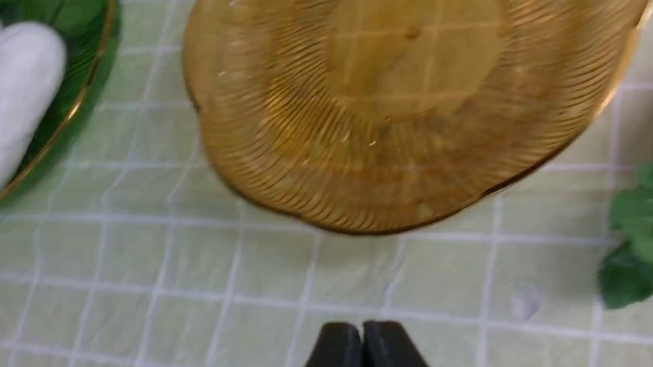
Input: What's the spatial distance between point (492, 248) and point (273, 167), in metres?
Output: They're about 0.129 metres apart.
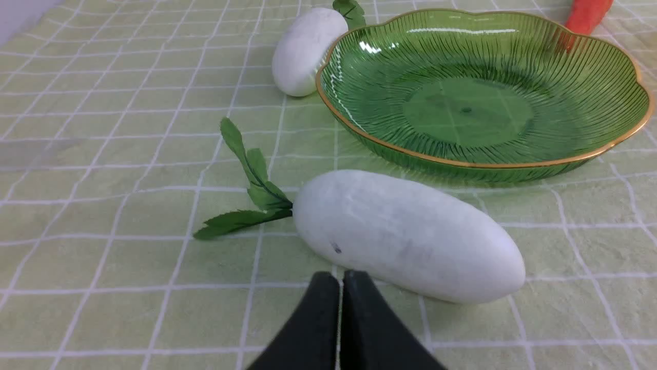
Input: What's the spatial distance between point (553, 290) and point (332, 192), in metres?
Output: They're about 0.133 metres apart.
